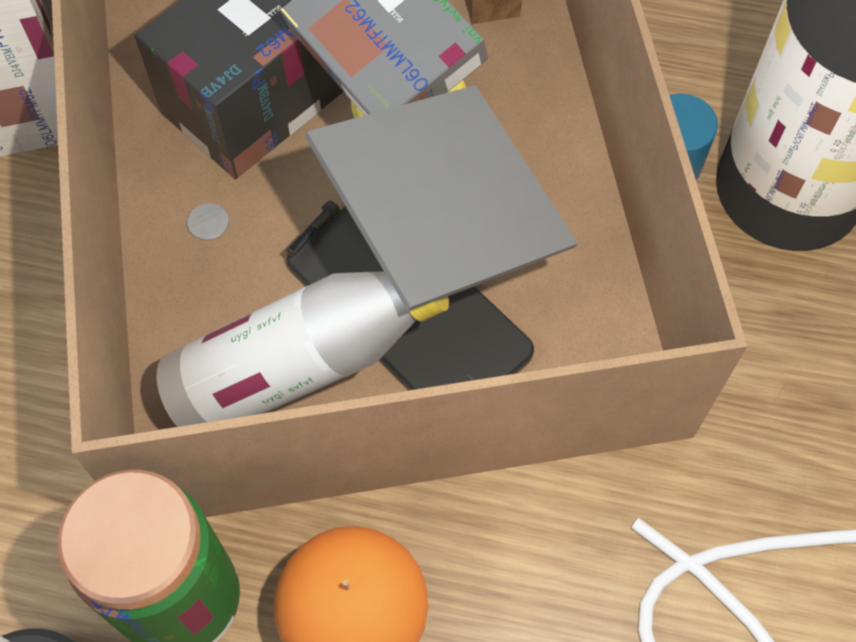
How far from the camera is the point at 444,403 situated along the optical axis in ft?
1.75

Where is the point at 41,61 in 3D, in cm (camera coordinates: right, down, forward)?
(-21.2, -14.2, 65.5)

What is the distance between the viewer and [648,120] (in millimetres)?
622

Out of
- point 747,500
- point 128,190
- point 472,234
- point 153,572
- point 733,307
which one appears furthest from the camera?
point 128,190

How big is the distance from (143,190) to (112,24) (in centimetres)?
12.7

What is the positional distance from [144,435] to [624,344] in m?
0.28

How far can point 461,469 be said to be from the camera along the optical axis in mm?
625

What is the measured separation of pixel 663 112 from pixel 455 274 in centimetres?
13.4

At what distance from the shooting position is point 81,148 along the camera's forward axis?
61.6cm

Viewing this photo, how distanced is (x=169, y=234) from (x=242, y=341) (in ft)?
0.44

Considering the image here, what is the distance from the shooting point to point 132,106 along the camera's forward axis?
2.402 feet

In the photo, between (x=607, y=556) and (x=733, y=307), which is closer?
(x=733, y=307)

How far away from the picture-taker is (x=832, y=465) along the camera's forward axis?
637mm

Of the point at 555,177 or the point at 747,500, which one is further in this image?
the point at 555,177

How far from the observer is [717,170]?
2.332ft

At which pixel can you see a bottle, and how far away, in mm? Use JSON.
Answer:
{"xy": [287, 349], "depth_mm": 579}

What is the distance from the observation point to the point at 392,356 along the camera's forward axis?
652mm

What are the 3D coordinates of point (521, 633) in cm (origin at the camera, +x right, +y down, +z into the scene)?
(4.7, 15.6, 59.9)

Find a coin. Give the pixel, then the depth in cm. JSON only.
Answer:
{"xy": [207, 222], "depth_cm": 69.5}
